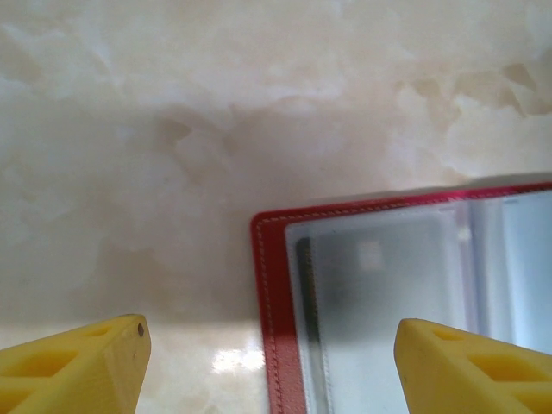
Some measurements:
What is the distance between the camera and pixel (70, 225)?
Its depth is about 123 millimeters.
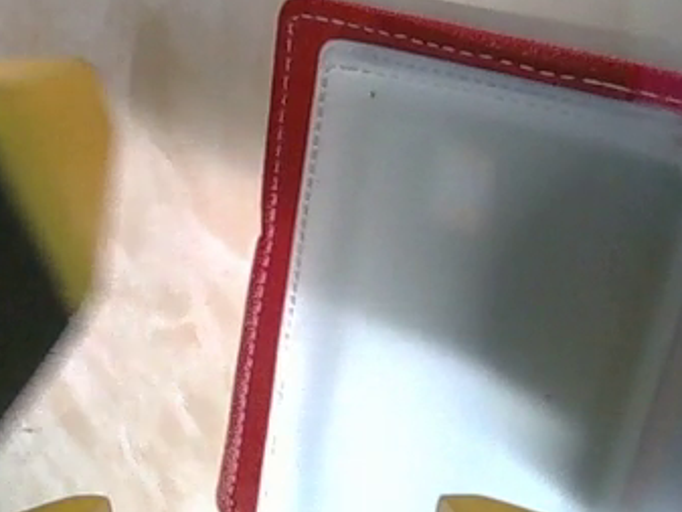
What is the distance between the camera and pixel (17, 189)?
Its depth is about 97 millimeters.
